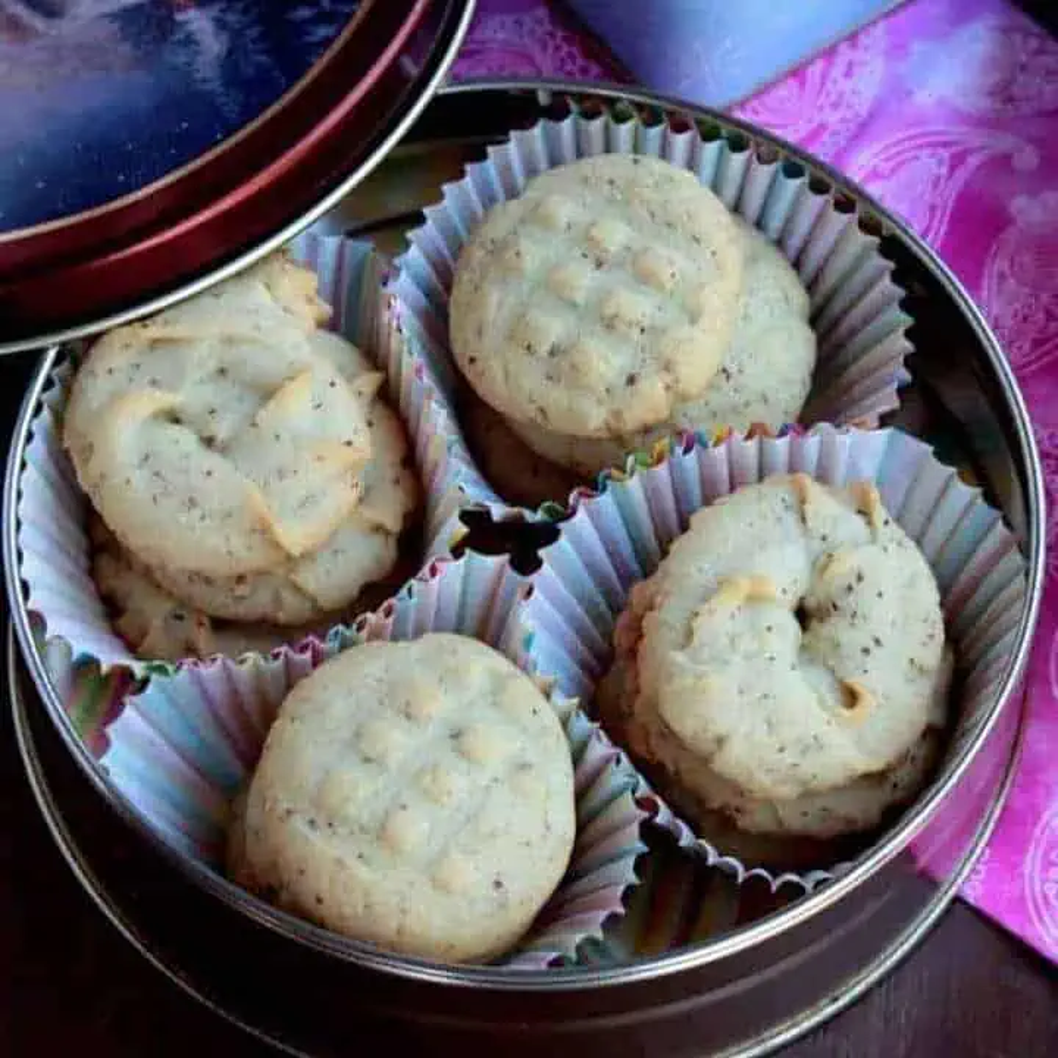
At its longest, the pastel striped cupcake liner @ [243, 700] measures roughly 7 cm.
